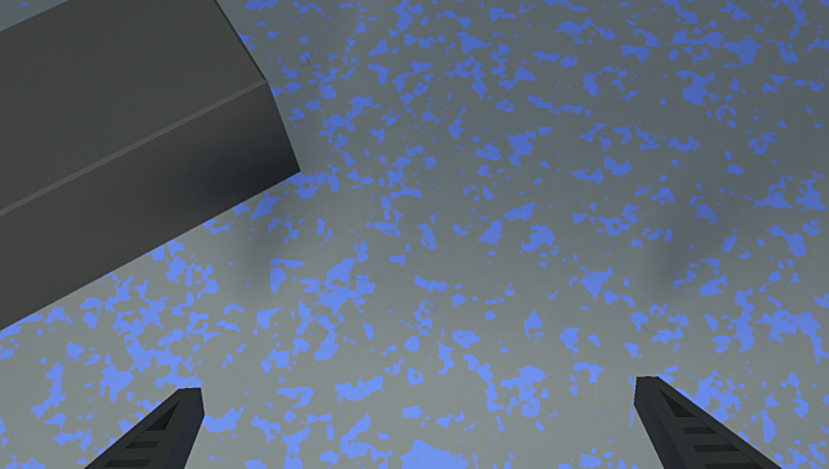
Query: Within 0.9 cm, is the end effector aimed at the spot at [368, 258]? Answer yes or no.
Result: No.
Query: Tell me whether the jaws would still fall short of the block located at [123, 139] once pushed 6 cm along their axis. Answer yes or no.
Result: No.
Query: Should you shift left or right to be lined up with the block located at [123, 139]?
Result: Looks like left.
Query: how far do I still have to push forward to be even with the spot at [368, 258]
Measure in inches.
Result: It's 2 in.
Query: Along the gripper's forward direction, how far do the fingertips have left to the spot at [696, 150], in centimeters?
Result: It's 7 cm.
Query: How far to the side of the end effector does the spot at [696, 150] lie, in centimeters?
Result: 8 cm right to line up with the spot at [696, 150].
